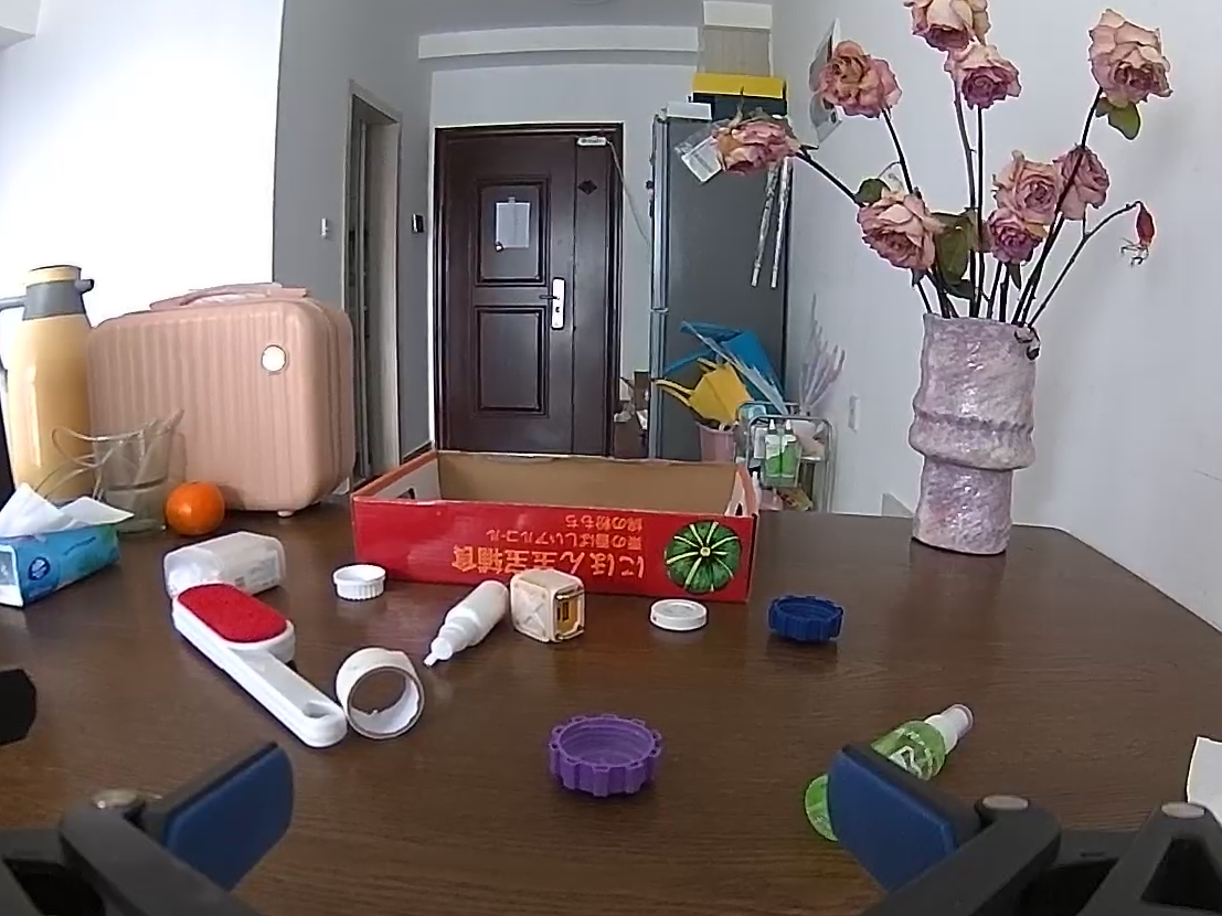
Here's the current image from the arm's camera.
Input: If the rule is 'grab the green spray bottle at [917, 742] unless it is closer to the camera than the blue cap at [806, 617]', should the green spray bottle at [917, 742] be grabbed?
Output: no
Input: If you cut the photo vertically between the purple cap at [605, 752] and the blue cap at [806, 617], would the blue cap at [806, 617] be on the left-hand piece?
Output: no
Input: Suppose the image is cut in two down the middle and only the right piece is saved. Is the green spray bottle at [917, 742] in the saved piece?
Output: yes
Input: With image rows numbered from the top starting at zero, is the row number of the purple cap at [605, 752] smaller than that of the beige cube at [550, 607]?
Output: no
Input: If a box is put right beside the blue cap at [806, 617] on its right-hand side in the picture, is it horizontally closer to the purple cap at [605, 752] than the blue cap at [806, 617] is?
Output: no
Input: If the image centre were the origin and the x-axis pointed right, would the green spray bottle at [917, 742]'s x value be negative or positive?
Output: positive
